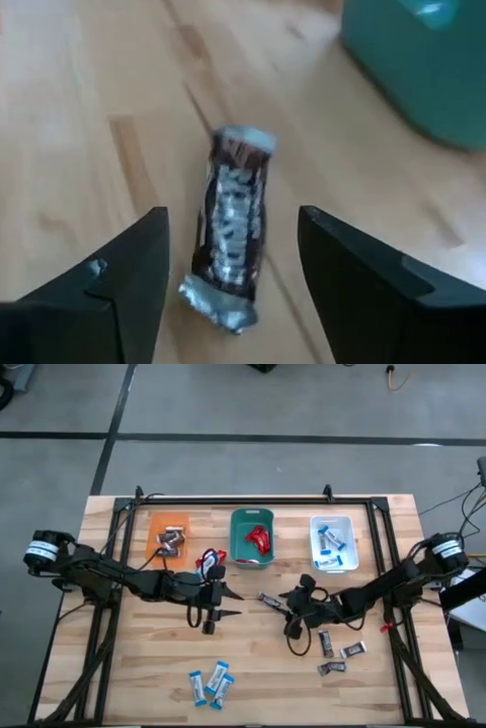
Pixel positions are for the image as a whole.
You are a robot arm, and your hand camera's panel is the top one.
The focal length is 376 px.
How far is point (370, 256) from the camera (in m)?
0.076
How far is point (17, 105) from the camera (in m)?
0.181
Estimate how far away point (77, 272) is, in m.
0.067
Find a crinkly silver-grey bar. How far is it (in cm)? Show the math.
Pixel: (234, 229)
Endpoints: (199, 225), (264, 232)
Size in pixels = sqrt((264 - 199)^2 + (232 - 225)^2) = 65 px
Real size ≈ 2.4 cm
Depth = focal length * real size / size in pixels = 376 * 2.4 / 65 = 13.9 cm
